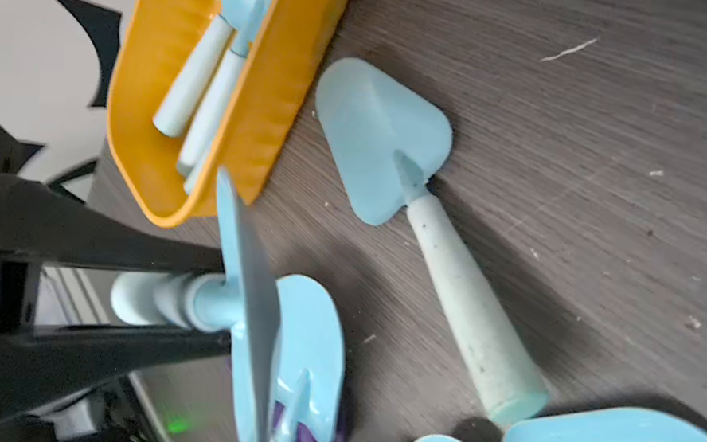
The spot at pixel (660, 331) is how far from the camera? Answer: 22.3 cm
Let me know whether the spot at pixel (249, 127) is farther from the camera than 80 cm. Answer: no
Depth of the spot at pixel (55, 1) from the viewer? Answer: 51.8 cm
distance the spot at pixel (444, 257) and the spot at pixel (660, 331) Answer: 8.5 cm
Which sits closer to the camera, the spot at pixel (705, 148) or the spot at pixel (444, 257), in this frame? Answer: the spot at pixel (705, 148)
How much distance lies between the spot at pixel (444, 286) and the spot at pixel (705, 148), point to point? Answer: 11.1 cm
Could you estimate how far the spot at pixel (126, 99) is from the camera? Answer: 41.3 cm
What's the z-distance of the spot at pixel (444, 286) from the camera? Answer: 25.4 cm
